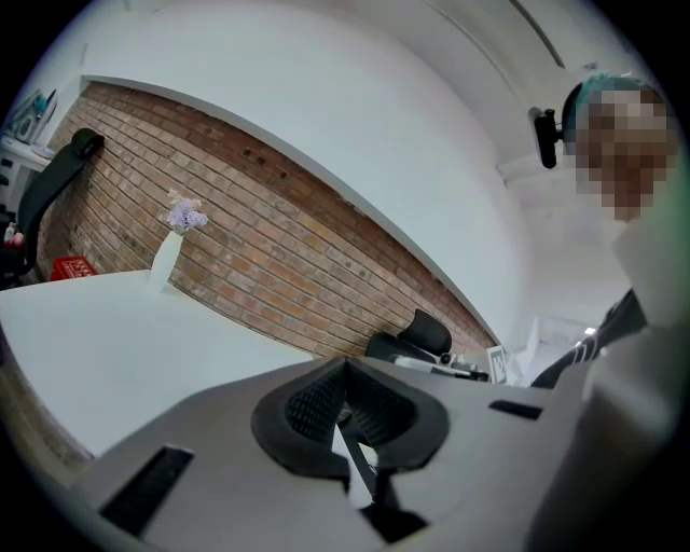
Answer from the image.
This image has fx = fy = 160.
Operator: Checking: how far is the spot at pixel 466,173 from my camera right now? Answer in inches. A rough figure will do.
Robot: 34
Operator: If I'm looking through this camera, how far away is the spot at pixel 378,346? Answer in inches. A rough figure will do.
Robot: 29
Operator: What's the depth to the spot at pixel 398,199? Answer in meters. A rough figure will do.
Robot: 0.67
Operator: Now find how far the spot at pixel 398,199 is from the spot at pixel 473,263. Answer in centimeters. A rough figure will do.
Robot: 75
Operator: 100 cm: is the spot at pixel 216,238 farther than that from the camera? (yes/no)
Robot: No.
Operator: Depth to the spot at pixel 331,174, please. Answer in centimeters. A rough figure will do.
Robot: 56
